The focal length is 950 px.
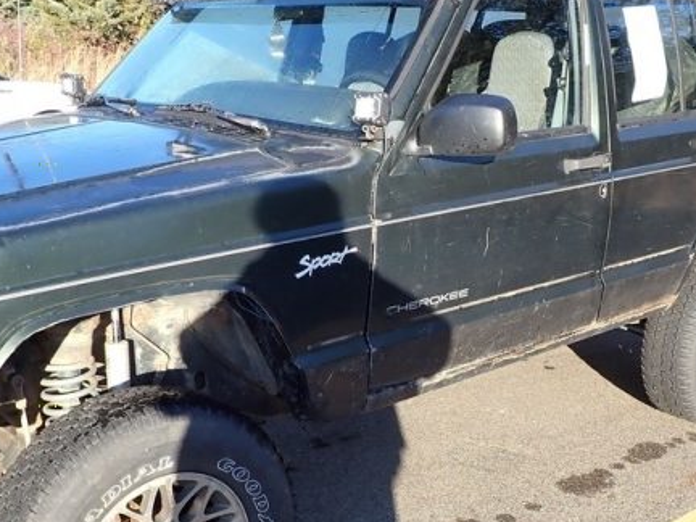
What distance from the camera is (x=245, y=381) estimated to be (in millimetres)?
3192

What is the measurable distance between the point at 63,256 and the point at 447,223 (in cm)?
136

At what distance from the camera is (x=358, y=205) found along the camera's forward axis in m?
3.08

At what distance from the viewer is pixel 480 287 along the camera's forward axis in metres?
3.51

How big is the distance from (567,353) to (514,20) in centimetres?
279

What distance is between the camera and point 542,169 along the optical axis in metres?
3.61

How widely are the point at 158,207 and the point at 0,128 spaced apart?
4.22 feet

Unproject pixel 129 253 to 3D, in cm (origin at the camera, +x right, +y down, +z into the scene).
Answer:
(-60, -2, 263)

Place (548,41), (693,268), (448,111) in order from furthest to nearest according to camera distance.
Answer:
(693,268) → (548,41) → (448,111)

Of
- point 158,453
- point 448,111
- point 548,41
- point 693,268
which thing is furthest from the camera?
point 693,268

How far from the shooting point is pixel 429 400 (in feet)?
16.6

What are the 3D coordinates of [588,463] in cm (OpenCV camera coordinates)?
(113, 94, 435)

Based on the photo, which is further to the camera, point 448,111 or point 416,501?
point 416,501

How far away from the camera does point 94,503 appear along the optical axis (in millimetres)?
2515

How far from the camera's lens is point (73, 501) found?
248cm

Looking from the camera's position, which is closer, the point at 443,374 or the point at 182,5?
the point at 443,374

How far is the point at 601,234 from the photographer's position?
391 centimetres

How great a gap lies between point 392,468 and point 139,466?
6.13 ft

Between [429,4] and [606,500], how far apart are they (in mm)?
2184

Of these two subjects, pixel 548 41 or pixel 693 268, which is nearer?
pixel 548 41

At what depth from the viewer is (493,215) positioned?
3463 mm

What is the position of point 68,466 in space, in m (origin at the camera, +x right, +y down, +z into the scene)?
(-0.74, 0.55, 2.49)

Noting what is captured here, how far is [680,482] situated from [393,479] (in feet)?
4.24
